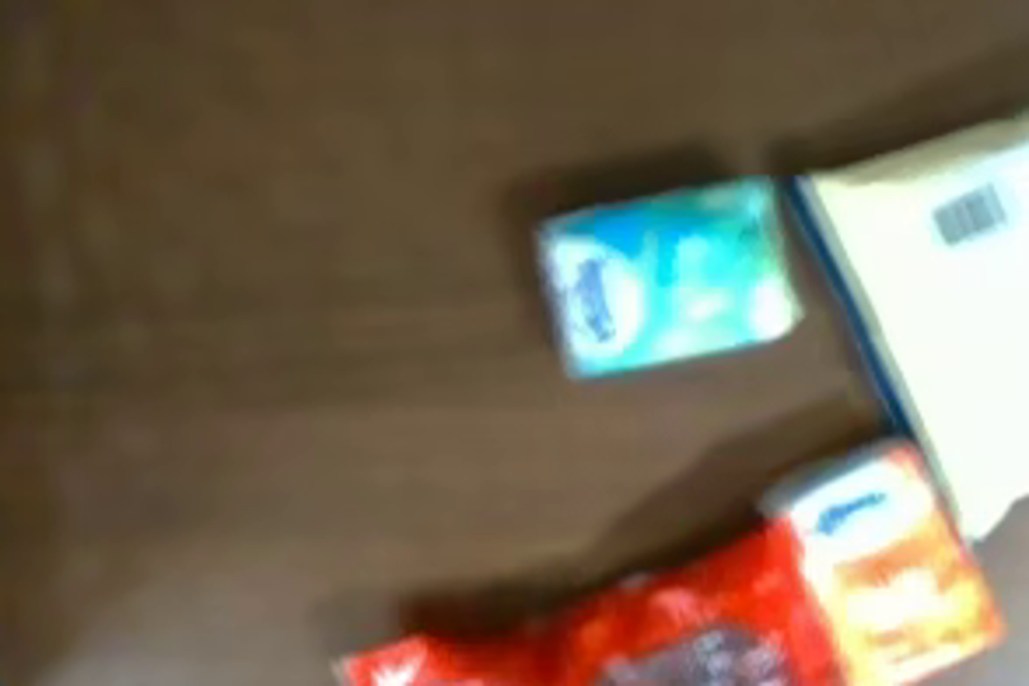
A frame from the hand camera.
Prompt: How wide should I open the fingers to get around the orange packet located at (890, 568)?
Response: roughly 50 millimeters

